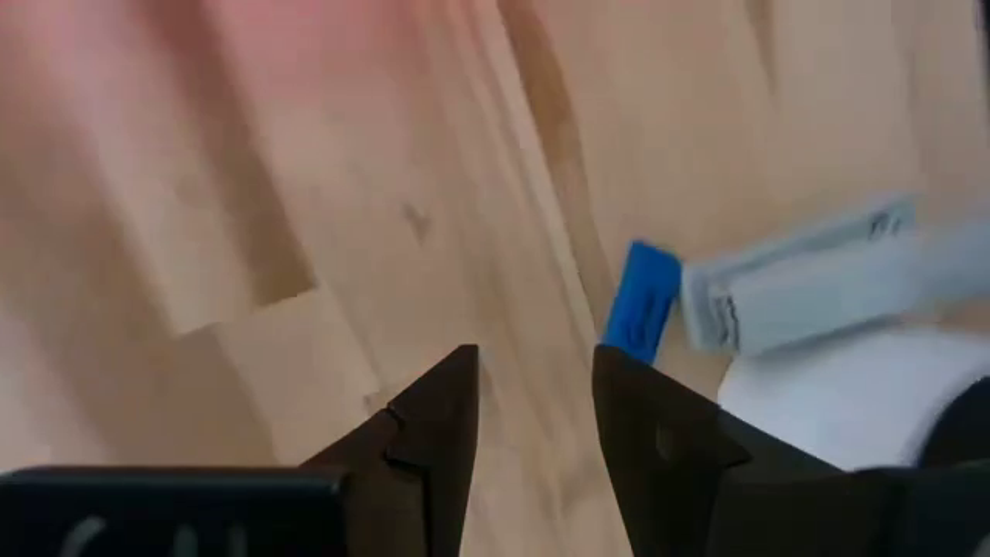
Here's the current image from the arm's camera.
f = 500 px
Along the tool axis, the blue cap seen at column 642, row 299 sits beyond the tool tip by 96 mm.
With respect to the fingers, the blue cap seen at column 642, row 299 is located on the right.
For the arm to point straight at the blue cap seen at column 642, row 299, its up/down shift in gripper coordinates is 22 mm down.
